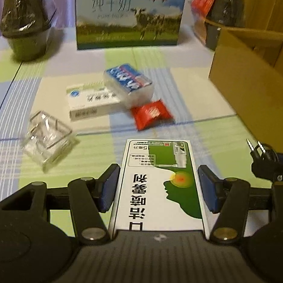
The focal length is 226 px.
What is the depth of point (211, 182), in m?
0.117
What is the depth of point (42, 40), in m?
0.463
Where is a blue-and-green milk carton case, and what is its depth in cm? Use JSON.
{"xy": [131, 10], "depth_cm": 50.7}
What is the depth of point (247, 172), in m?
0.328
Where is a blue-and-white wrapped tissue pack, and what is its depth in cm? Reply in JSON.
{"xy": [129, 84], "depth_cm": 36.1}
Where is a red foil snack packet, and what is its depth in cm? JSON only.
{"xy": [153, 114], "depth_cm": 37.1}
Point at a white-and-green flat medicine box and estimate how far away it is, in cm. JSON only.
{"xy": [92, 102], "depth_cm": 36.6}
